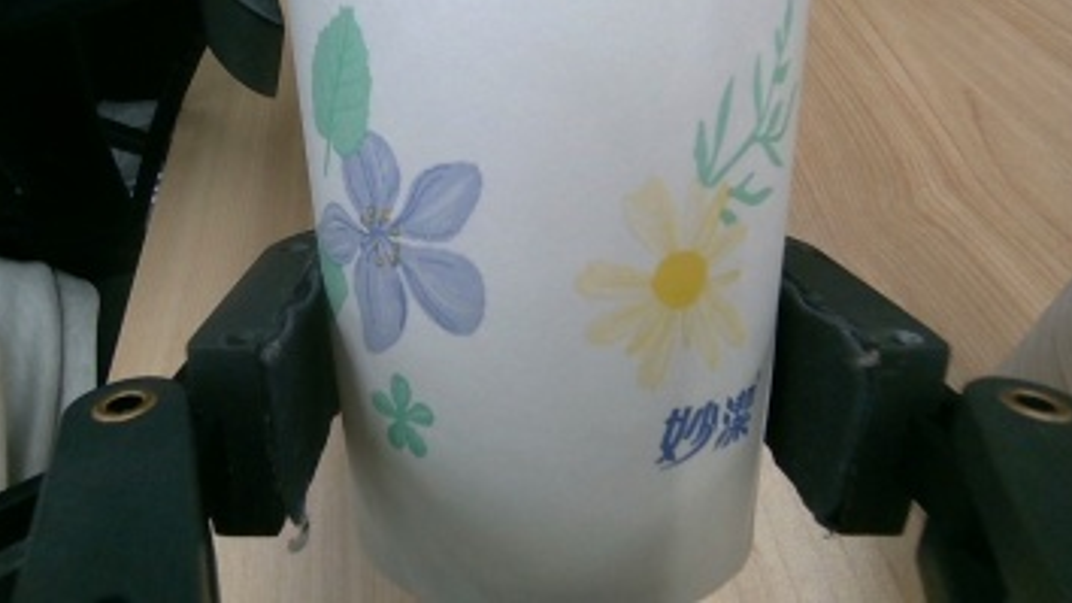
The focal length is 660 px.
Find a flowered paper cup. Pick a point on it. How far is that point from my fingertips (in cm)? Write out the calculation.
Where the fingertips would meet: at (532, 277), depth ≈ 11.2 cm
Flowered paper cup: at (546, 22), depth ≈ 5.6 cm
Forward = object depth - fingertip depth = 5.6 - 11.2 = -5.6 cm
Right of the fingertips ≈ -0.3 cm
Down from the fingertips ≈ -2.5 cm
Straight-line distance = √(forward² + right² + down²) = √((-5.6)² + (-0.3)² + (-2.5)²) = 6.1 cm
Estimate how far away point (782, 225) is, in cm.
7.3
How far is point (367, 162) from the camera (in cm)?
6.6
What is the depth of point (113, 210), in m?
0.390
